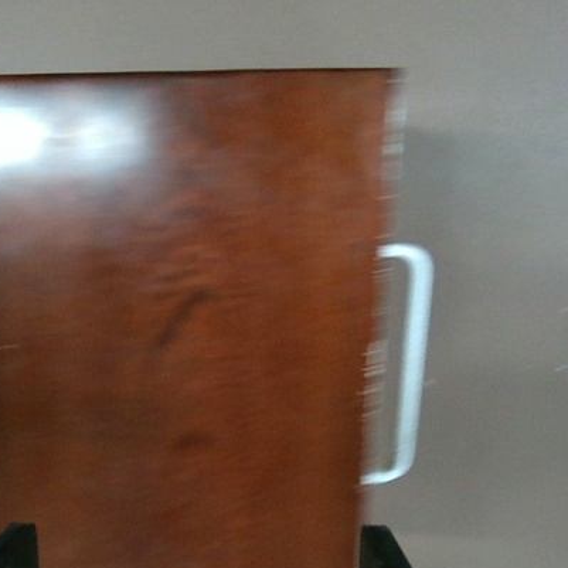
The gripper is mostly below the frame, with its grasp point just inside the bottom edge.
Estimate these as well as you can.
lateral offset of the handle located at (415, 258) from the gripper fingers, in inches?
From here, 6.9 in to the right.
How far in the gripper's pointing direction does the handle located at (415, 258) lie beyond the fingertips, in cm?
34.5 cm.
